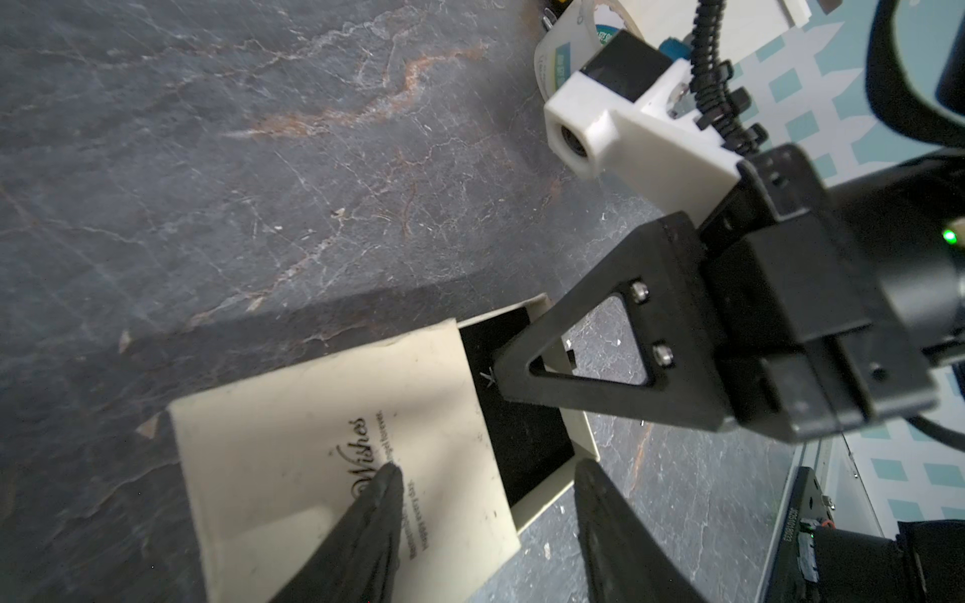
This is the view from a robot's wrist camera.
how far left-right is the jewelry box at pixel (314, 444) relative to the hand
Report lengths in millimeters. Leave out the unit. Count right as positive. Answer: -46
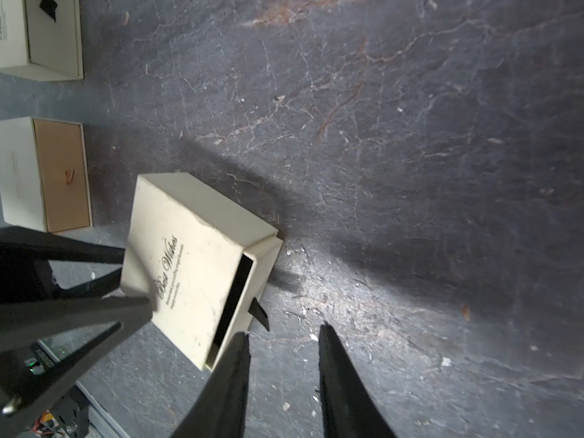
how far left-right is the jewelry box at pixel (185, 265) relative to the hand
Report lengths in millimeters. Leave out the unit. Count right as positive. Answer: -52
